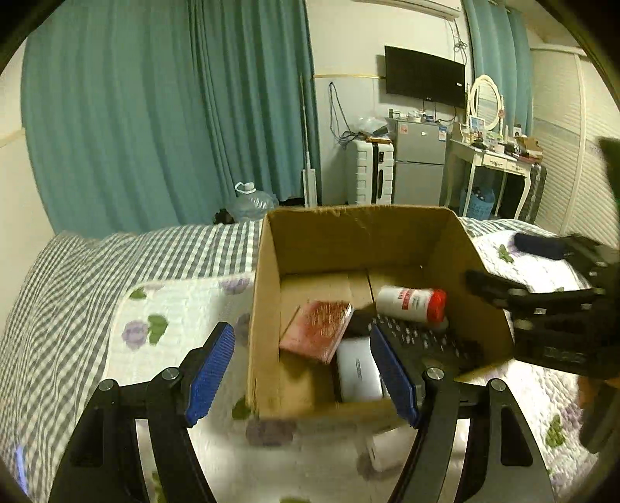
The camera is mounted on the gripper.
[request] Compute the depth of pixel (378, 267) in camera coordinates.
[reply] 31 centimetres.
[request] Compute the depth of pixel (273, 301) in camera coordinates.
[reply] 24 centimetres.
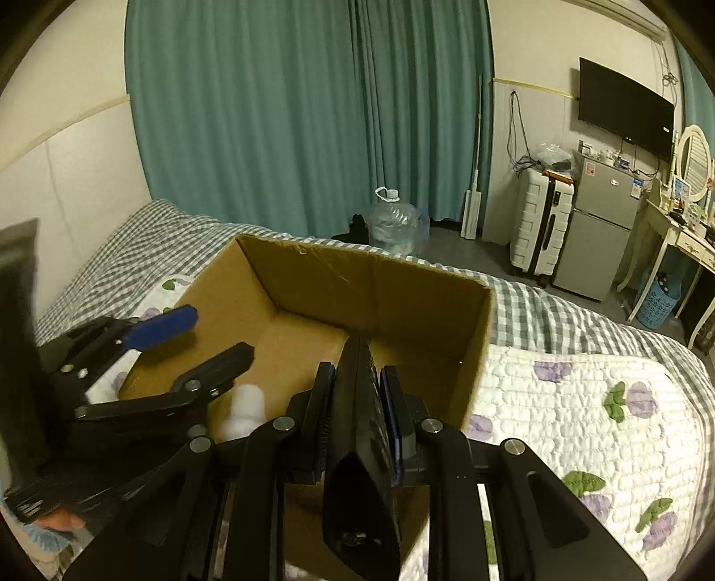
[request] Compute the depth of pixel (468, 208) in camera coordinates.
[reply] 178 centimetres.
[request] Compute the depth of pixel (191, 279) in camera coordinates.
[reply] 38 centimetres.
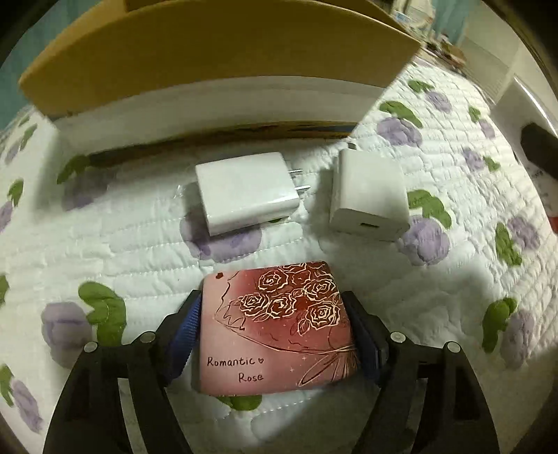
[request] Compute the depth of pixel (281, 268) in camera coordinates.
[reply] 11 centimetres.
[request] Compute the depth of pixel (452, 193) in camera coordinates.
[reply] 14 centimetres.
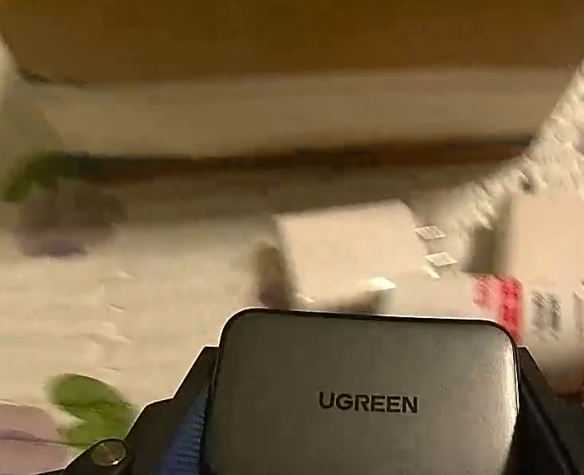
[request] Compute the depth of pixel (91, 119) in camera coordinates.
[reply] 16 centimetres.
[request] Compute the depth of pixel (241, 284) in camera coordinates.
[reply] 19 centimetres.
